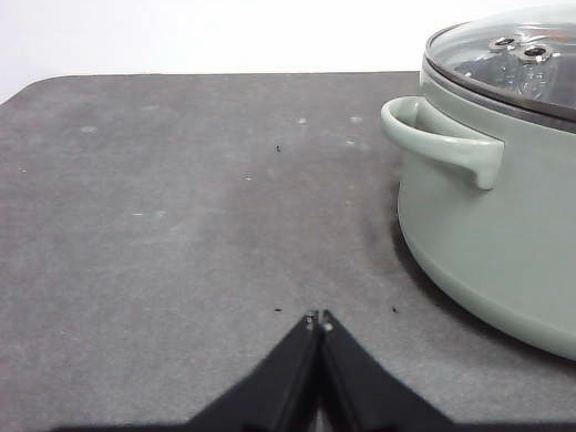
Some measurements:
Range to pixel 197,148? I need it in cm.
52.2 cm
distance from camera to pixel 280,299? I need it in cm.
31.6 cm
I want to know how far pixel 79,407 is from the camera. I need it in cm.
25.3 cm
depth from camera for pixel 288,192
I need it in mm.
437 mm
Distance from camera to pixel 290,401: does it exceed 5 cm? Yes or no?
yes
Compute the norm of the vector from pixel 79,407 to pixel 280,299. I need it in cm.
12.4 cm
